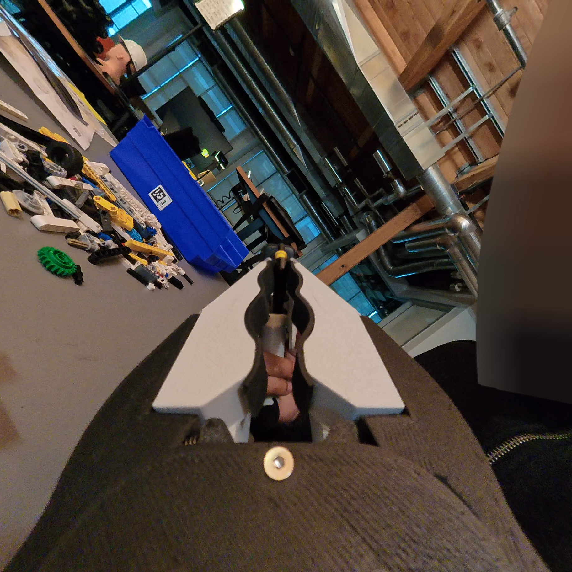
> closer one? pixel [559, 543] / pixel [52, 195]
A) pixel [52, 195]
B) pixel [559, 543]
B) pixel [559, 543]
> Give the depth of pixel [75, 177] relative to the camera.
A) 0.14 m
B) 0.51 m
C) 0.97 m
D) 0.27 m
D) 0.27 m
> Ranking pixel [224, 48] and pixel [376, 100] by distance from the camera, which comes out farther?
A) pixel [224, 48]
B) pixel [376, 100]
A) pixel [224, 48]
